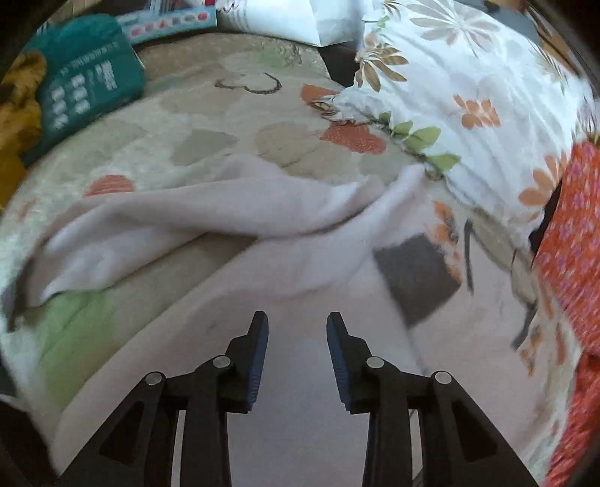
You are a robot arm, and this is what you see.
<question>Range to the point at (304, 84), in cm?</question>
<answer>Around 33.4cm.</answer>
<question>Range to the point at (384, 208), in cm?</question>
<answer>Around 20.0cm.</answer>
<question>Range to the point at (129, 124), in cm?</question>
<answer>Around 19.5cm.</answer>
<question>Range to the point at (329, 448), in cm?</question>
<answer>Around 10.5cm.</answer>
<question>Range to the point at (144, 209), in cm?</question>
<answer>Around 12.4cm.</answer>
